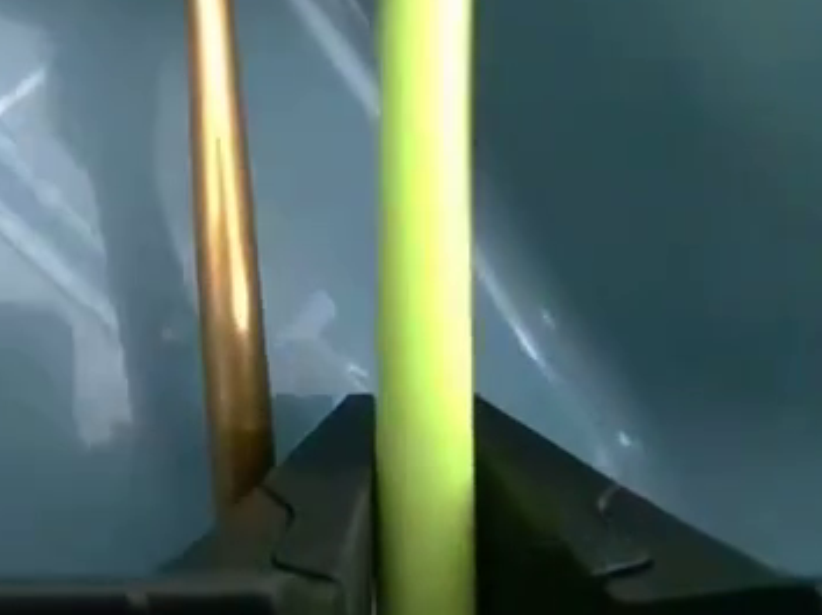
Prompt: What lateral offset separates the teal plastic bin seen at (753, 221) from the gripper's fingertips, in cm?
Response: 5.8 centimetres to the right.

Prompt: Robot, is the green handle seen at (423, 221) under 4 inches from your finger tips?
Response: Yes.

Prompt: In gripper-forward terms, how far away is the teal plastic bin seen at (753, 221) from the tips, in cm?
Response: 2.3 centimetres.

